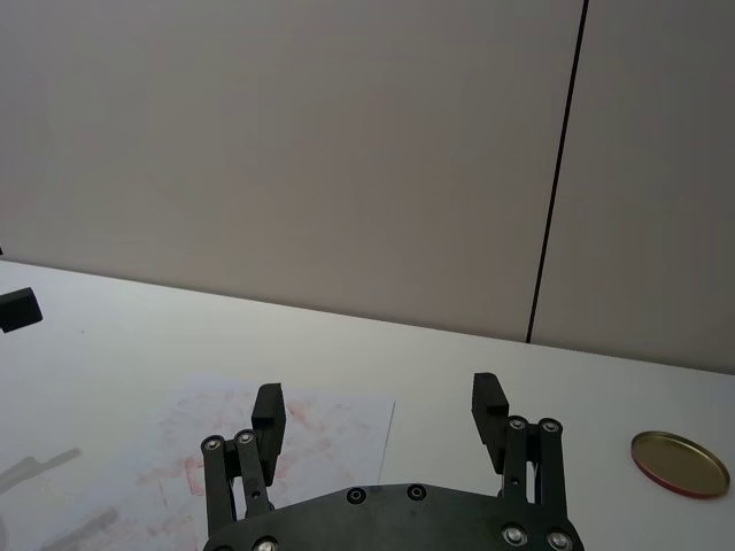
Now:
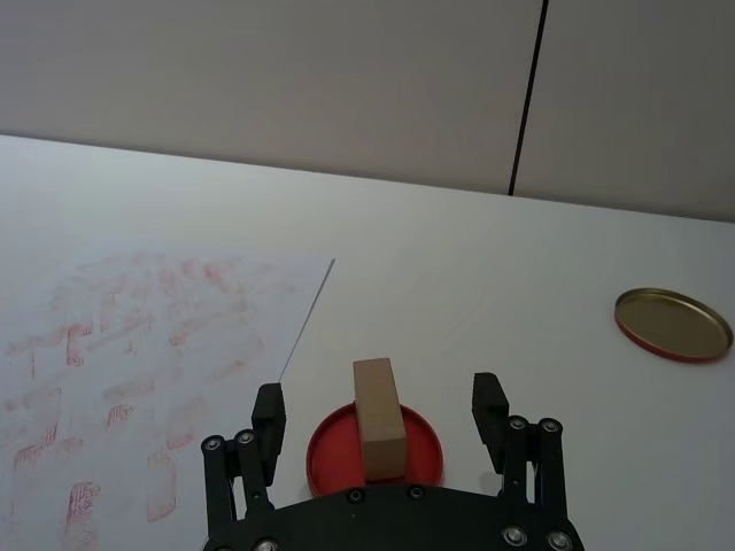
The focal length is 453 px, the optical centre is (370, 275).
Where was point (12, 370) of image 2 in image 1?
[146, 498]
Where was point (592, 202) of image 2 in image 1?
[596, 349]
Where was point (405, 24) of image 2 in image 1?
[443, 209]
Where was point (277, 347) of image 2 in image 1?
[363, 481]
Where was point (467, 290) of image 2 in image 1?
hidden
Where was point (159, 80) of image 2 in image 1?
[233, 237]
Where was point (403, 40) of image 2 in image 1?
[441, 220]
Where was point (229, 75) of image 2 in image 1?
[294, 236]
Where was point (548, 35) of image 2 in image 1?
[554, 222]
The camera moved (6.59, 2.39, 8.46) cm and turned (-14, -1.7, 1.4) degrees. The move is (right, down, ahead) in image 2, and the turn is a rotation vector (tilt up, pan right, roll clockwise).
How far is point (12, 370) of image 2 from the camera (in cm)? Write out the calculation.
Match in image 1: (146, 498)
Lens distortion: small
With the camera's turn undone = (146, 498) rotated by (14, 1.7, -1.4) degrees = (184, 376)
Shift in x = 184 - 12 = 172 px
Pixels from centre = 184 - 370 = -186 px
Depth = (focal length × move right - pixels from centre × move ahead) / shift = (453 × 6.59 - (-186) × 8.46) / 172 = (2985.27 - (-1573.56)) / 172 = 4558.83 / 172 = 26.5 cm
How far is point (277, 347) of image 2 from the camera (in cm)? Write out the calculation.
Match in image 1: (363, 481)
Lens distortion: small
With the camera's turn undone = (363, 481) rotated by (14, 1.7, -1.4) degrees = (380, 359)
Shift in x = 380 - 277 = 103 px
Pixels from centre = 380 - 370 = 10 px
Depth = (focal length × move right - pixels from centre × move ahead) / shift = (453 × 6.59 - 10 × 8.46) / 103 = (2985.27 - 84.6) / 103 = 2900.67 / 103 = 28.2 cm
